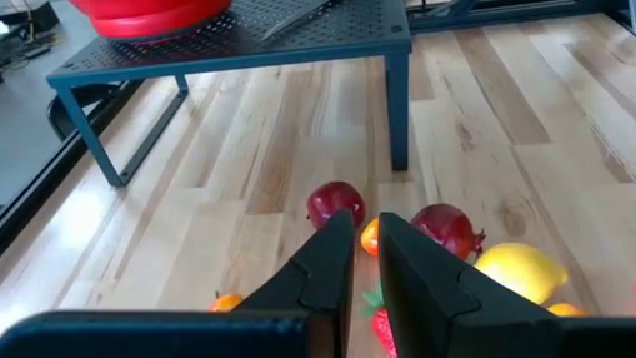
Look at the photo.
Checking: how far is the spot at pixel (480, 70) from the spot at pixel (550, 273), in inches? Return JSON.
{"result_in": 13.2}
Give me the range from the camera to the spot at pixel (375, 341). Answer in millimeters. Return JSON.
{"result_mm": 272}
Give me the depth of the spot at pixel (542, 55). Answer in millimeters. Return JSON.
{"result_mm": 522}
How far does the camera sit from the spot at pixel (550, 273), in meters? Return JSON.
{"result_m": 0.257}
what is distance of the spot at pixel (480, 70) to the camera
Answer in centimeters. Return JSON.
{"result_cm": 51.6}
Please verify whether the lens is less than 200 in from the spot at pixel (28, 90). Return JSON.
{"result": true}
